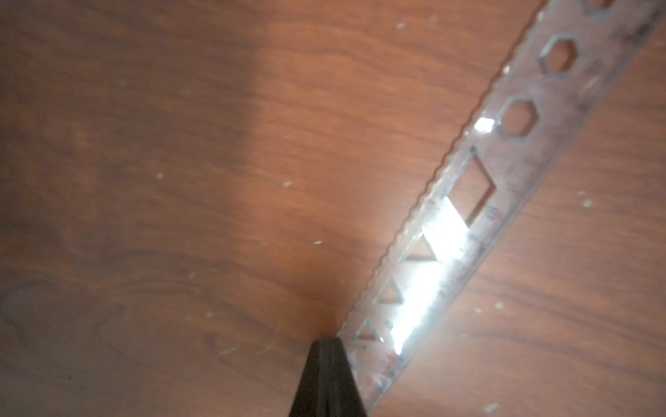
Pixel 164,163 from pixel 117,71, distance (centimetres)? A rough figure will do. Don't use digits. Answer: three centimetres
Can you tell if pixel 458,276 is more than 21 centimetres away from the camera? Yes or no? Answer: no
Which is at a greater distance from the camera, pixel 117,71 or pixel 53,284? Answer: pixel 53,284
What's the spatial distance between pixel 572,242 and pixel 458,276 (centimetres)? A rough figure will do. Don't use digits. Answer: four centimetres
How far is it from pixel 491,113 over to pixel 53,284 (centimetres)? A rough figure will do. Don't use digits. Answer: nineteen centimetres
Along the viewing direction, how far away is pixel 572,242 (centimetres)? A rough figure will do. Don't use digits. Answer: eight centimetres
what depth is pixel 491,113 at
Give it in centimetres. A rough figure will do. Don't use digits. Answer: eight centimetres
